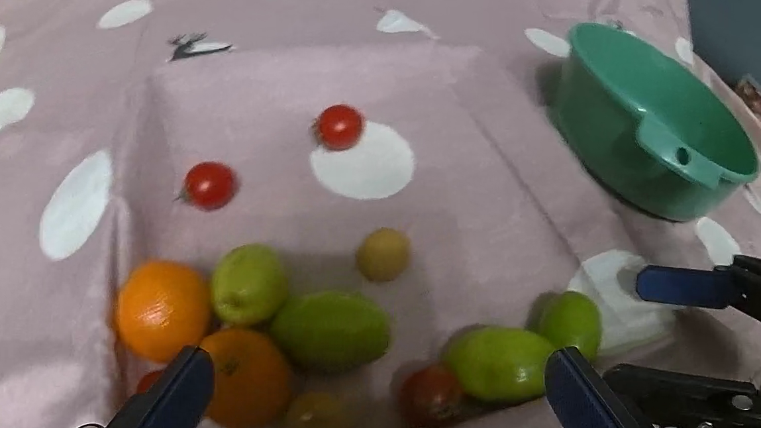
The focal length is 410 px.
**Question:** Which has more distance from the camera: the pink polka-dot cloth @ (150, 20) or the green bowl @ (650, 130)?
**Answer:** The pink polka-dot cloth.

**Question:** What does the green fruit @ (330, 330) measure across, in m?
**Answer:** 0.035m.

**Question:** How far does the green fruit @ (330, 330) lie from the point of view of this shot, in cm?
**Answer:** 16.3cm.

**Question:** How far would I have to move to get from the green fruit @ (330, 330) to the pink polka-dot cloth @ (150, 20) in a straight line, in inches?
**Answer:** 16.0in.

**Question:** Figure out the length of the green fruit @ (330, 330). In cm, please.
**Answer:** 5.0cm.

